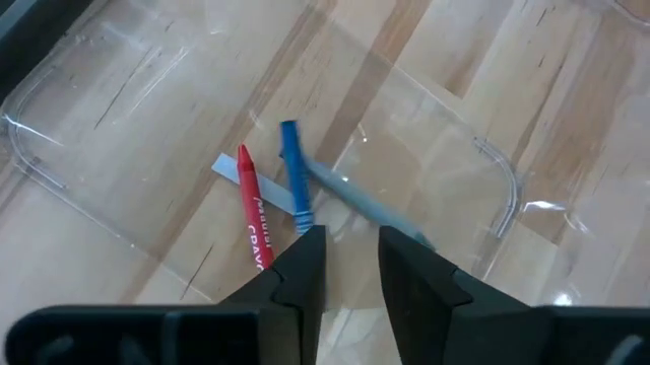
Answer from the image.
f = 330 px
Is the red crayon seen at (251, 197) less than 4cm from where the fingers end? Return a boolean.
False

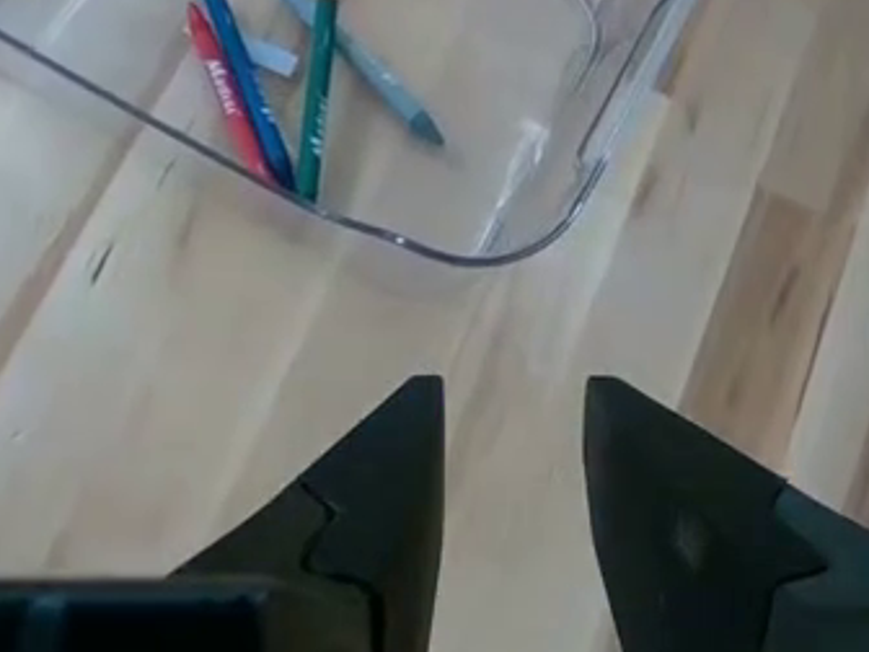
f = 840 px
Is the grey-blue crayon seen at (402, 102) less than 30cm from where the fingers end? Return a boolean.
True

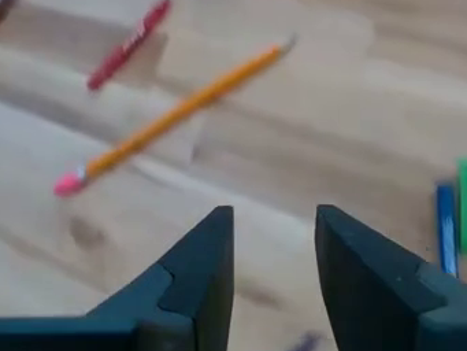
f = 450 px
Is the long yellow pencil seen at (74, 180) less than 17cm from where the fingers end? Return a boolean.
False

